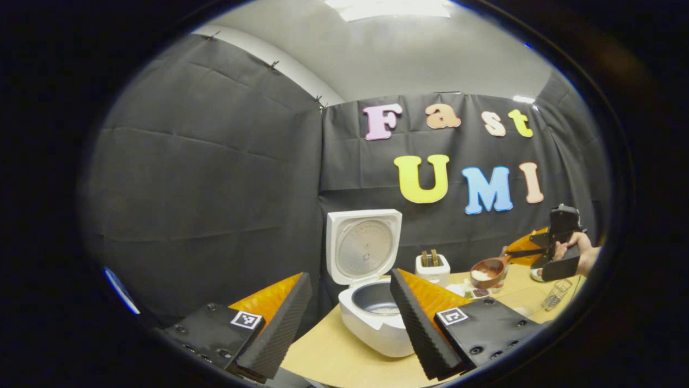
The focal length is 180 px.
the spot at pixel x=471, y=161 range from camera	34 inches
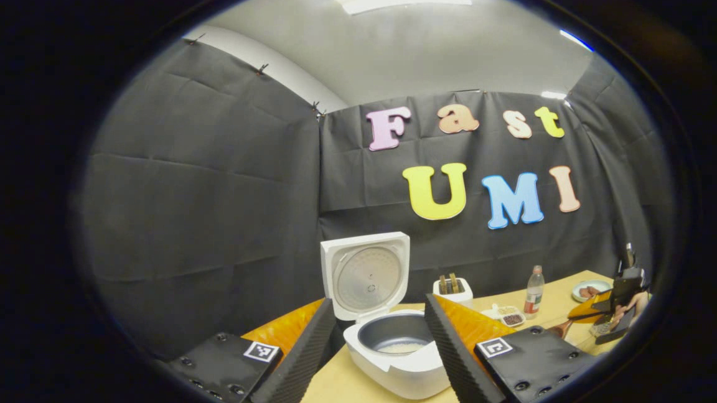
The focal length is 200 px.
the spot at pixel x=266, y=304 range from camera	28 inches
